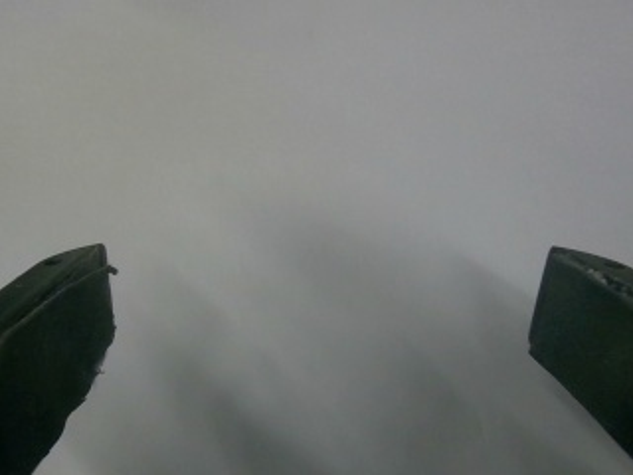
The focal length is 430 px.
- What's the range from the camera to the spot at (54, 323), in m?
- Approximately 0.065 m.
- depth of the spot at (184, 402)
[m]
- Maybe 0.120 m.
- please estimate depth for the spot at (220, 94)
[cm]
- The spot at (220, 94) sits about 19.5 cm away.
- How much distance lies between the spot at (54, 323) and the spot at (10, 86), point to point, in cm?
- Straight line: 20.4 cm.
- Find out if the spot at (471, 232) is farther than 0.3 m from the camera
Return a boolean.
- False
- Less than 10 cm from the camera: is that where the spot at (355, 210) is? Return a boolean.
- False
